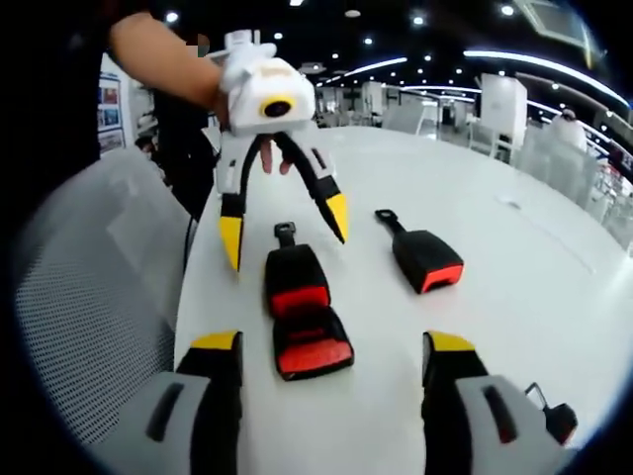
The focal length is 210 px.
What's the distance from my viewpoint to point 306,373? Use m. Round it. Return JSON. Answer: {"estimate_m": 0.11}
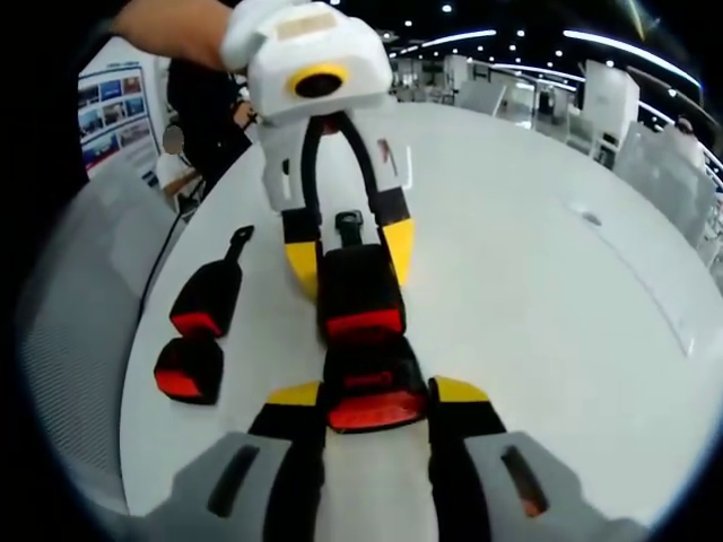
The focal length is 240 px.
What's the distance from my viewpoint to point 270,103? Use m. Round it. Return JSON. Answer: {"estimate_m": 0.08}
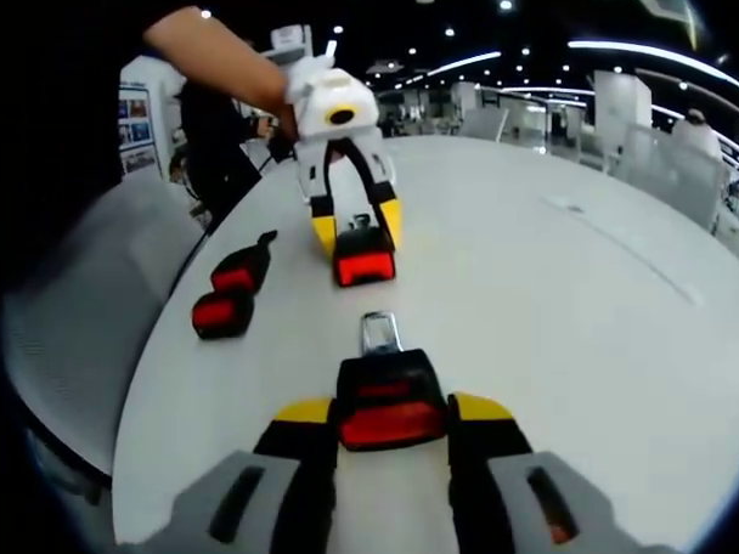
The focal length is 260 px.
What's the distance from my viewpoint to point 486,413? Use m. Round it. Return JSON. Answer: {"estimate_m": 0.08}
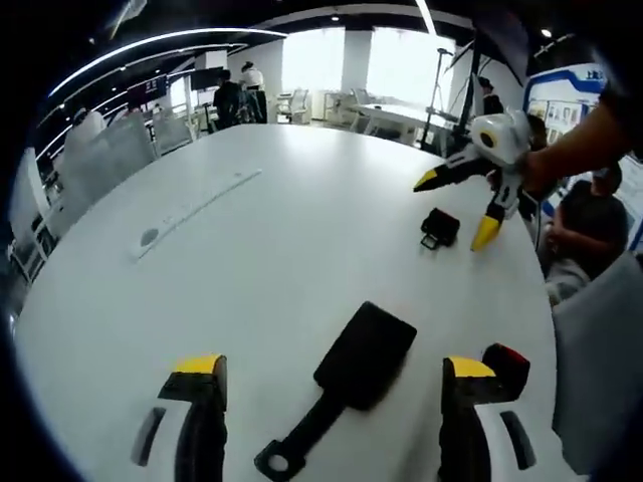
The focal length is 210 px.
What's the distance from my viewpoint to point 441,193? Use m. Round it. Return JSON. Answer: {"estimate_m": 0.37}
